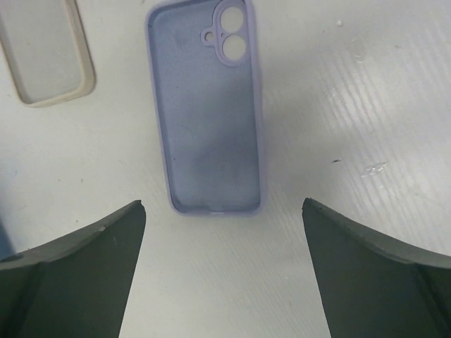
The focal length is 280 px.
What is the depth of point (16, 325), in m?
0.062
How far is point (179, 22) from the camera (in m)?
0.188
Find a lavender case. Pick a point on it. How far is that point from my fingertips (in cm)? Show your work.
Where the fingertips would meet: at (223, 205), depth ≈ 14.9 cm
Lavender case: at (207, 105), depth ≈ 19.4 cm
Ahead = object depth - fingertip depth = 19.4 - 14.9 = 4.5 cm
Right of the fingertips ≈ -1.2 cm
Down from the fingertips ≈ -6.5 cm
Total distance = √(ahead² + right² + down²) = √(4.5² + (-1.2)² + (-6.5)²) = 8.0 cm
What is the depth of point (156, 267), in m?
0.246
